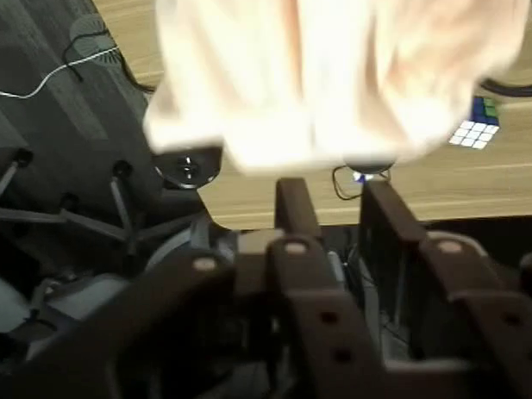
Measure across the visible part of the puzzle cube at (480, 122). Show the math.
Real span: about 8.4 cm
Edges: (466, 147), (493, 101)
Span in pixels = sqrt((493 - 466)^2 + (147 - 101)^2) = 53 px
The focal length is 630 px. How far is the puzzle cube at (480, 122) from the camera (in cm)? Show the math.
Depth = focal length * real span / span in pixels = 630 * 8.4 / 53 = 99.8 cm
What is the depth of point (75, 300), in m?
2.502
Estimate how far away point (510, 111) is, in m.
1.033
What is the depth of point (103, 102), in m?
2.354
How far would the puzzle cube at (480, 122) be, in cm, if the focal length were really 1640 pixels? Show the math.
Depth = focal length * real span / span in pixels = 1640 * 8.4 / 53 = 259.9 cm
